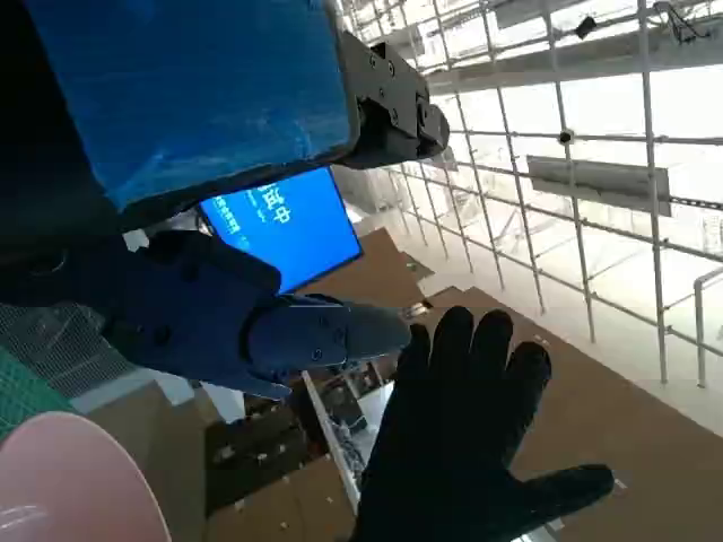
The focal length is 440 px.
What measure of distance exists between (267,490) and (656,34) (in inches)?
124.95

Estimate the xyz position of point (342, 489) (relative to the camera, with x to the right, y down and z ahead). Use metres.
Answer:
(-0.096, 1.190, 2.430)

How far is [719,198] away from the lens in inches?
92.54

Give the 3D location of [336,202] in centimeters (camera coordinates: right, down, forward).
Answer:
(-6.8, -20.0, 124.6)

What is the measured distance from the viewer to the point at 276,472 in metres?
2.702

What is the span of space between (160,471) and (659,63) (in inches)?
130.21

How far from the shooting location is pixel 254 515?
2.425 m

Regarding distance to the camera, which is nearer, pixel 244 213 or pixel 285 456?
pixel 244 213

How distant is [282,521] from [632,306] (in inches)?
106.82

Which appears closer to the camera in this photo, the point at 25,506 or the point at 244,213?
the point at 25,506

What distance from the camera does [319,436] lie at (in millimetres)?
2966

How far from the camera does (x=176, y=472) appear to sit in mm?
2523

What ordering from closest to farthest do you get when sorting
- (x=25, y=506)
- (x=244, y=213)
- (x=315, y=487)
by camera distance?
1. (x=25, y=506)
2. (x=244, y=213)
3. (x=315, y=487)

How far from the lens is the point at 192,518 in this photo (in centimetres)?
241.9

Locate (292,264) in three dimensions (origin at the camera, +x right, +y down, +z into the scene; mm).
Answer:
(-192, -25, 1249)

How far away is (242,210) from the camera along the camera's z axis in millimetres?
1146

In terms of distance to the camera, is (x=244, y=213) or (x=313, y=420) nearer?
(x=244, y=213)

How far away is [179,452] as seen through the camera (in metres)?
2.703

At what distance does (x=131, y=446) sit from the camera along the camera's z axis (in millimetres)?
2186

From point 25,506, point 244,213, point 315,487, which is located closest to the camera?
point 25,506

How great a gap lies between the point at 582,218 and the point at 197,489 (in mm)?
3263

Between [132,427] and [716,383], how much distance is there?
10.686ft

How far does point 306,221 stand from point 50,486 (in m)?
0.986
